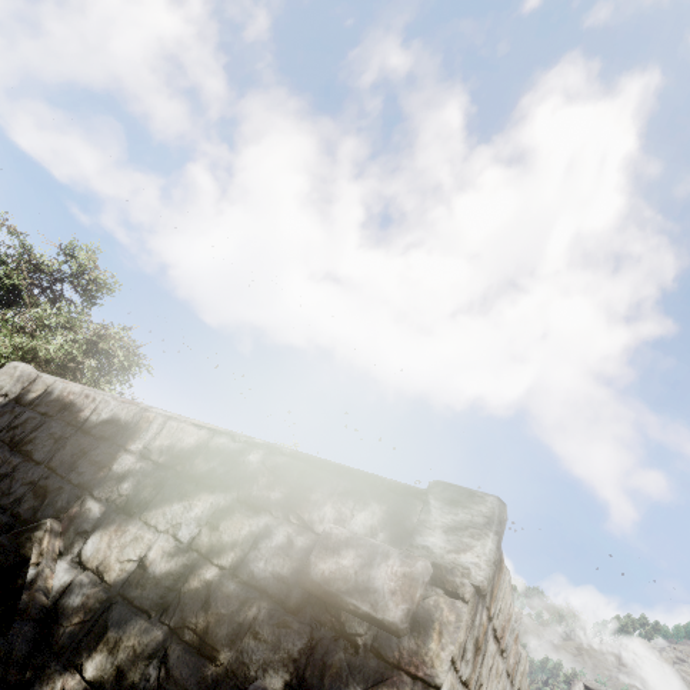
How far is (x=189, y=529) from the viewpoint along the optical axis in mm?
3081

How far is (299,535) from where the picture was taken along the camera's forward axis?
2786 millimetres

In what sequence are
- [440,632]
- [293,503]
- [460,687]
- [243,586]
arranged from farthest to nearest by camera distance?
1. [293,503]
2. [243,586]
3. [460,687]
4. [440,632]

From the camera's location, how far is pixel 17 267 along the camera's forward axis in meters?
9.90

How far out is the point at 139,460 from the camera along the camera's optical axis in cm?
373

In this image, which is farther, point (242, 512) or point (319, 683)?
point (242, 512)

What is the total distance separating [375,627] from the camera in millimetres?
2269

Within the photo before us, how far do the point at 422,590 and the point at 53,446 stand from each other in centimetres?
365

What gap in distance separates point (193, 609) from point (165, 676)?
0.34 metres

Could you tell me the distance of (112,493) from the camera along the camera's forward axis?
11.7 feet

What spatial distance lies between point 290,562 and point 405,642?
2.65 ft

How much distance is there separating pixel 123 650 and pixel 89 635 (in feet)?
1.01

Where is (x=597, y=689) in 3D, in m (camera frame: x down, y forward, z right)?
(13.80, 17.42, 10.09)

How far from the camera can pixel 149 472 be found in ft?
11.8

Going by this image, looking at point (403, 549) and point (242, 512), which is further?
point (242, 512)

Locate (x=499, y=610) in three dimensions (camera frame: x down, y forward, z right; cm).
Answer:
(181, 299, 105)

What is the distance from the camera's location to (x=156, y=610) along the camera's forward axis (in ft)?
8.94

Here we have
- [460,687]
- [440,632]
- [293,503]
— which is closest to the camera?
[440,632]

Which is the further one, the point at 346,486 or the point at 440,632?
the point at 346,486

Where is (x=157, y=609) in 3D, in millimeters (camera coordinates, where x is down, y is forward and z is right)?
(1615, 2728, -1129)

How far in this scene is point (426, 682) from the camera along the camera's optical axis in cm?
203

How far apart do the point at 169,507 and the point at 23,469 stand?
6.05 feet

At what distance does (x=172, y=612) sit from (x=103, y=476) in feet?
4.91
